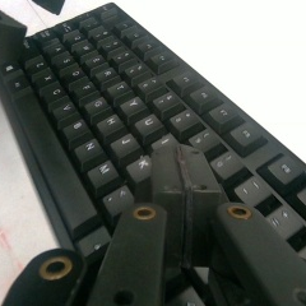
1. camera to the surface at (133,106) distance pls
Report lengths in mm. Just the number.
175
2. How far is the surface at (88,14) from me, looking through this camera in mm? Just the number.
248
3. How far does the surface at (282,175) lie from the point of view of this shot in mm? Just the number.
138
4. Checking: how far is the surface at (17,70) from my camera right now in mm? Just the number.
209
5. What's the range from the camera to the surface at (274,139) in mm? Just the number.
155
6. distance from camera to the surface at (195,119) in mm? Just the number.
164
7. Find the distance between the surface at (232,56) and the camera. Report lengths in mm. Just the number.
232
